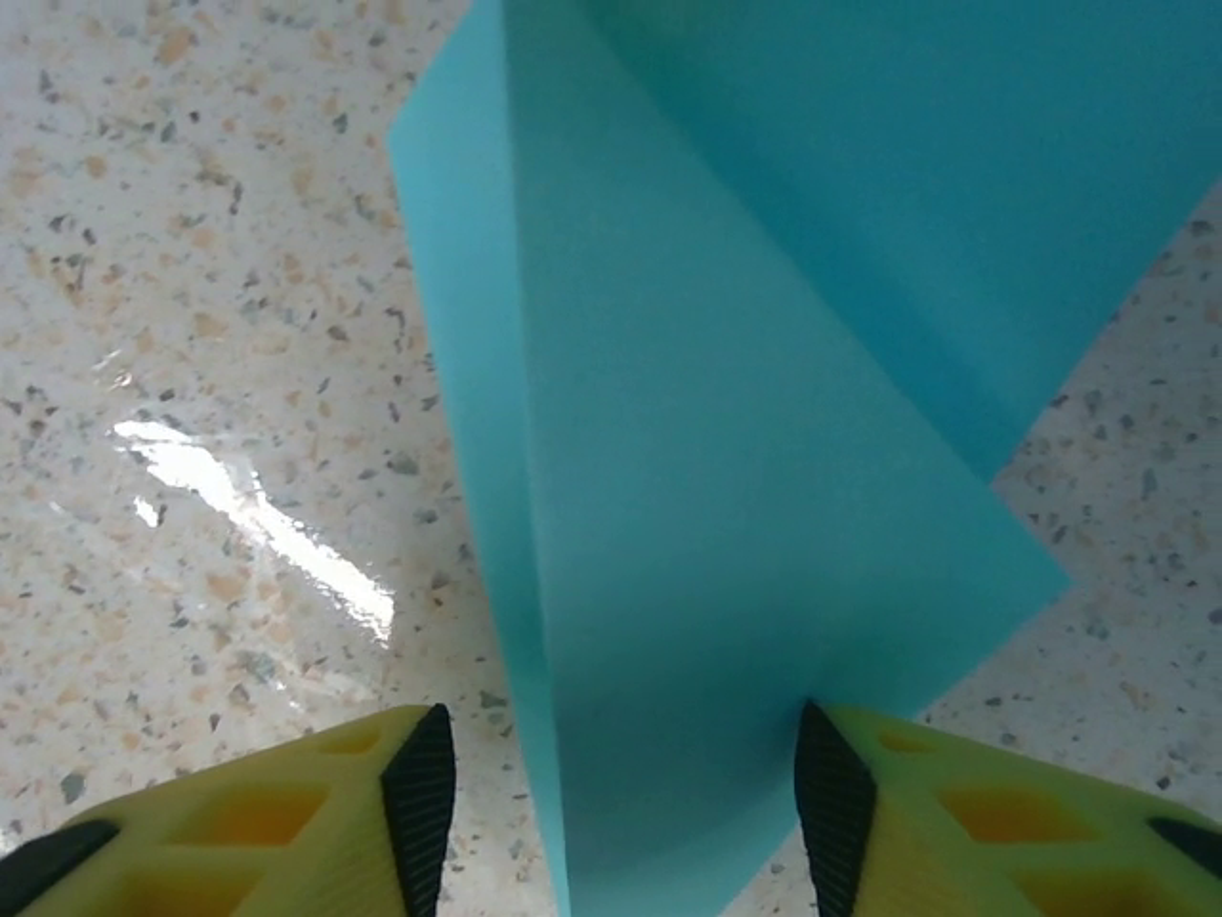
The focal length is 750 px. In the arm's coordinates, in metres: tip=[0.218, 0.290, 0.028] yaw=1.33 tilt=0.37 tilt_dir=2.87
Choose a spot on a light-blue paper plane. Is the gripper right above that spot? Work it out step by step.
Light-blue paper plane: at (766, 262)
Going straight down, the gripper lands at: (623, 701)
Error right in the image: about 0.020 m
Error up in the image: about 0.061 m
Image right, in the arm's axes = (cos(yaw), sin(yaw)) = (cos(1.33), sin(1.33)) = (0.238, 0.971)
Image up, in the arm's axes = (-sin(yaw), cos(yaw)) = (-0.971, 0.238)
Move = error right * image right + error up * image up = 0.020 * (0.238, 0.971) + 0.061 * (-0.971, 0.238) = (-0.054, 0.034) m
New position = tip + move = (0.218, 0.290) + (-0.054, 0.034) = (0.164, 0.324) m
Distance to move = sqrt((-0.054)^2 + 0.034^2) = 0.064 m
Lined up (within 0.02 m)? 0.064 >= 0.02, so no
